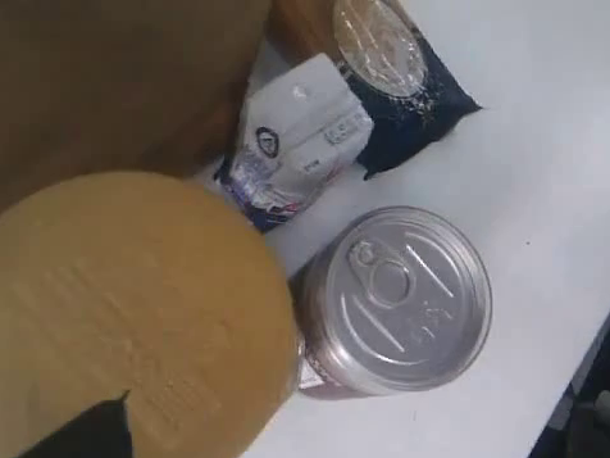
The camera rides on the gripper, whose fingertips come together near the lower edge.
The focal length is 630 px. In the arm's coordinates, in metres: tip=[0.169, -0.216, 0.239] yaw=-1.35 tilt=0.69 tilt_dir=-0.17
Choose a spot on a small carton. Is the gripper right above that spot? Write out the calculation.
Small carton: at (296, 128)
Where the gripper would land: (216, 450)
Error right in the image ~ 0.014 m
Error up in the image ~ 0.130 m
Image right, in the arm's axes = (cos(yaw), sin(yaw)) = (cos(-1.35), sin(-1.35)) = (0.219, -0.976)
Image up, in the arm's axes = (-sin(yaw), cos(yaw)) = (0.976, 0.219)
Move = error right * image right + error up * image up = 0.014 * (0.219, -0.976) + 0.130 * (0.976, 0.219) = (0.130, 0.015) m
Target = tip + move = (0.169, -0.216) + (0.130, 0.015) = (0.299, -0.201) m
Length of the move = sqrt(0.130**2 + 0.015**2) = 0.131 m
Lined up (within 0.02 m)? 0.131 >= 0.02, so no
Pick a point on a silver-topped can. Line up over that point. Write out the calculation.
Silver-topped can: at (405, 302)
Where the gripper would land: (216, 450)
Error right in the image ~ 0.058 m
Error up in the image ~ 0.057 m
Image right, in the arm's axes = (cos(yaw), sin(yaw)) = (cos(-1.35), sin(-1.35)) = (0.219, -0.976)
Image up, in the arm's axes = (-sin(yaw), cos(yaw)) = (0.976, 0.219)
Move = error right * image right + error up * image up = 0.058 * (0.219, -0.976) + 0.057 * (0.976, 0.219) = (0.068, -0.044) m
Target = tip + move = (0.169, -0.216) + (0.068, -0.044) = (0.237, -0.260) m
Length of the move = sqrt(0.068**2 + (-0.044)**2) = 0.081 m
Lined up already (within 0.02 m)? 0.081 >= 0.02, so no
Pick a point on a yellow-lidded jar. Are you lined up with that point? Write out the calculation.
Yellow-lidded jar: at (117, 321)
Where the gripper would land: (216, 450)
Error right in the image ~ -0.047 m
Error up in the image ~ 0.033 m
Image right, in the arm's axes = (cos(yaw), sin(yaw)) = (cos(-1.35), sin(-1.35)) = (0.219, -0.976)
Image up, in the arm's axes = (-sin(yaw), cos(yaw)) = (0.976, 0.219)
Move = error right * image right + error up * image up = -0.047 * (0.219, -0.976) + 0.033 * (0.976, 0.219) = (0.022, 0.053) m
Target = tip + move = (0.169, -0.216) + (0.022, 0.053) = (0.191, -0.163) m
Length of the move = sqrt(0.022**2 + 0.053**2) = 0.057 m
Lined up (within 0.02 m)? 0.057 >= 0.02, so no
